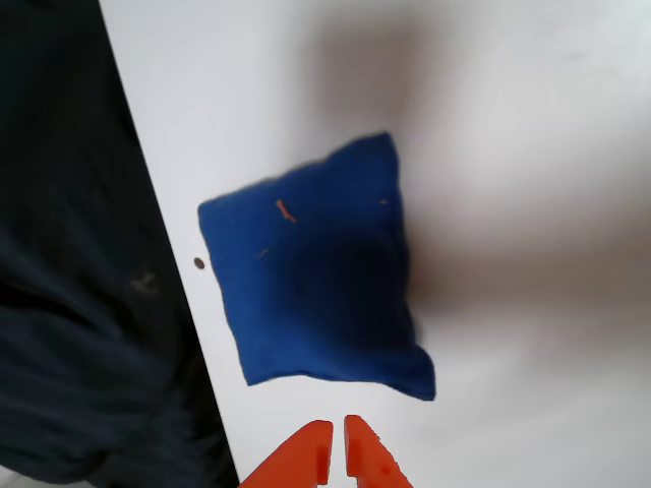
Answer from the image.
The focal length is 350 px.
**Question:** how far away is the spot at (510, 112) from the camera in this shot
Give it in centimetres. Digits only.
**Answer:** 10.7

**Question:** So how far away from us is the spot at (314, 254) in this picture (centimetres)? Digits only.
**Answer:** 14.3

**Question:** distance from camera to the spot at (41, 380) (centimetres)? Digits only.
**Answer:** 35.2

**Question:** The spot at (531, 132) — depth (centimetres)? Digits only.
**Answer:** 10.7

